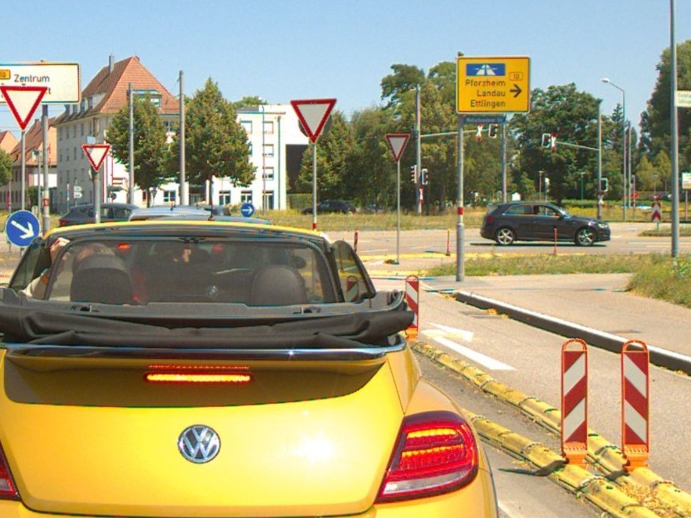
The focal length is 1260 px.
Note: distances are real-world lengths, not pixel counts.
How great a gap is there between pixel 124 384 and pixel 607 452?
502cm

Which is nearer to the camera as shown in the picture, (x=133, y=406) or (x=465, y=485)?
(x=133, y=406)

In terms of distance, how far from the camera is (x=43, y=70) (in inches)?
976

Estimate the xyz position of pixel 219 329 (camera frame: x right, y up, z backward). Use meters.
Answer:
(-0.37, -0.20, -3.73)

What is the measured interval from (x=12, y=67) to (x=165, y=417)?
73.9 feet

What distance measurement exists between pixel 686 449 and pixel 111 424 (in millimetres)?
5139

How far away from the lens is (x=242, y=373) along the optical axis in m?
3.48

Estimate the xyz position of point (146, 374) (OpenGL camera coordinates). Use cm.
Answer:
(-54, -30, -343)

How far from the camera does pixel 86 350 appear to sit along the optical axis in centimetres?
342

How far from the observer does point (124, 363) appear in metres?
3.40

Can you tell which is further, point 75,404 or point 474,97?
point 474,97

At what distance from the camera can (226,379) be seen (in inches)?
140

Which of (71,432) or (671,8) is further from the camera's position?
(671,8)

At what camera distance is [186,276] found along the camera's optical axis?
15.2 feet

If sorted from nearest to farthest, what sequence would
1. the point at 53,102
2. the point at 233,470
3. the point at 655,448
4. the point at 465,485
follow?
the point at 233,470 < the point at 465,485 < the point at 655,448 < the point at 53,102

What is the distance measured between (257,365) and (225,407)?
14 cm

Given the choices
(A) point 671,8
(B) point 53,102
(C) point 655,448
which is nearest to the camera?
(C) point 655,448

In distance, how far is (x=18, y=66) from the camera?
24643 millimetres

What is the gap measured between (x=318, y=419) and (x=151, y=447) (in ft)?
1.48

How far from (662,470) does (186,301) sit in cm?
389

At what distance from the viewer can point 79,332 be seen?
11.8 feet

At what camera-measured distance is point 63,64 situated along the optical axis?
81.8 feet

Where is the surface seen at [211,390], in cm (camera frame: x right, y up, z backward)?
(-37, -34, -346)
